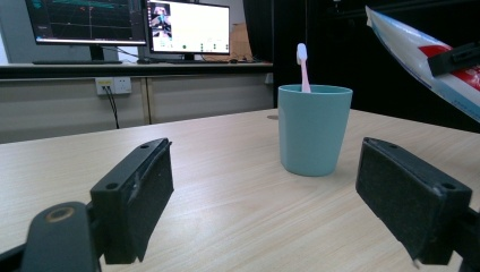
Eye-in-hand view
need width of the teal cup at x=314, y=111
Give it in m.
0.076 meters
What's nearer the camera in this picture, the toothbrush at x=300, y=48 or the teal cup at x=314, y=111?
the teal cup
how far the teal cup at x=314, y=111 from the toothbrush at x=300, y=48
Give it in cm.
13.3 centimeters
